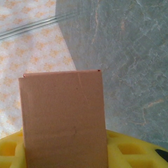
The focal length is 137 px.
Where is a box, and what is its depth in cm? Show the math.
Position in the image: (63, 112)
Edges: (22, 124), (104, 118)
Apparent size = √((104 - 22)² + (124 - 118)²) = 82 px
Physical size ≈ 3.9 cm
Depth = focal length · physical size / apparent size = 137 · 3.9 / 82 = 6.5 cm
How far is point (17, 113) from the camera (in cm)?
79.6
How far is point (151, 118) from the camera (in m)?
0.312
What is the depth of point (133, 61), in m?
0.297
